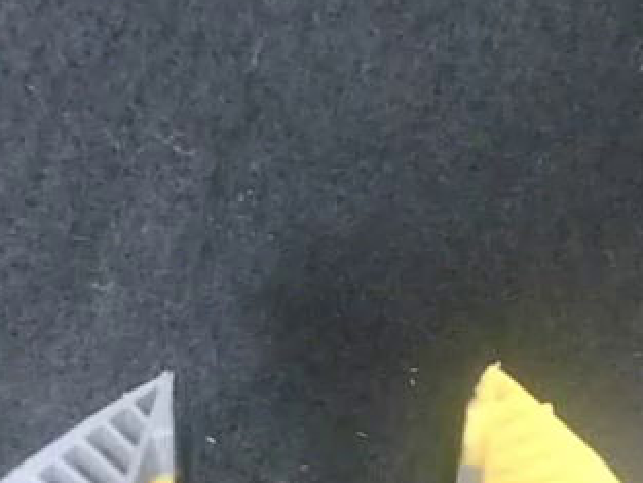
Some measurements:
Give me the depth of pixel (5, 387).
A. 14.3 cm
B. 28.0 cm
A
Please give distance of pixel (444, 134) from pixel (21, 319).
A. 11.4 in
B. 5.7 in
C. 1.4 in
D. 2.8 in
D
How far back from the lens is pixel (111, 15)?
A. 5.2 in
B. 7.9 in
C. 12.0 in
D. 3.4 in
A
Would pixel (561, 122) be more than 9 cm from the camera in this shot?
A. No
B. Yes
B
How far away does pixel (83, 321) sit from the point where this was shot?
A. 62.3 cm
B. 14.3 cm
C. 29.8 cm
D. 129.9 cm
B
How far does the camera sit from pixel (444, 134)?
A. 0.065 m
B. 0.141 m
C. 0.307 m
B
